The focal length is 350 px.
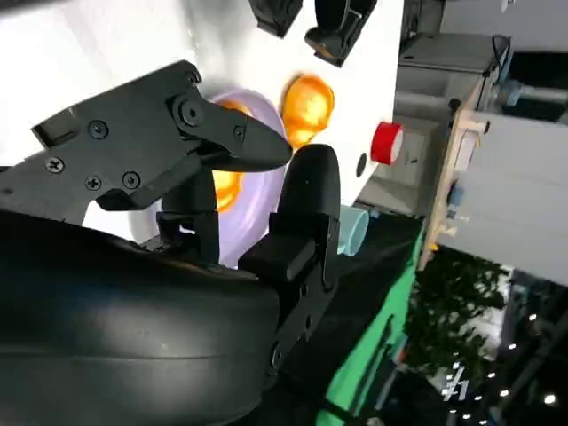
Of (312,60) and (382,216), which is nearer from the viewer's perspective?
(312,60)

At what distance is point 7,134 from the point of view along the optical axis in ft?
0.639

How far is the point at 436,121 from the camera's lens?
6.497 ft

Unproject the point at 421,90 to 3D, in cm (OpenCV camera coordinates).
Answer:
(86.1, -79.8, 218.0)

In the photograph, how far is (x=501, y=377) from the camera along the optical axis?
177.52 inches

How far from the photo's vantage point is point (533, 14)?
7.806 ft

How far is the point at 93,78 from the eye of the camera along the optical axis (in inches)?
8.89

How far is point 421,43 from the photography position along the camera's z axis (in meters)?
2.436

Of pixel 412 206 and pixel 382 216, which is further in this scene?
pixel 412 206

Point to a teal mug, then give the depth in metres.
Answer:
[351,232], 0.518 metres

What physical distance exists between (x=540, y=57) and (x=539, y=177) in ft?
3.581

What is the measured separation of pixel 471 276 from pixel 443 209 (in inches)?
82.98

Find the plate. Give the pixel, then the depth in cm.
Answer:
[252,190], 41.2 cm

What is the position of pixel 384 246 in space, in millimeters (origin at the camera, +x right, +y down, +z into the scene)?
(326, 97, 1132)

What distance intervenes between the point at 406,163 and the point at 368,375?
134.3 cm

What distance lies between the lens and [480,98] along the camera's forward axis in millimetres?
2059

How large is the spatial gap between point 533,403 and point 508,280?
62.64 inches

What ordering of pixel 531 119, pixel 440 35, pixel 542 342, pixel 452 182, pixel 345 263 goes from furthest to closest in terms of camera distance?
pixel 542 342, pixel 440 35, pixel 452 182, pixel 531 119, pixel 345 263

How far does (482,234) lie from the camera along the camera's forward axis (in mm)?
2340
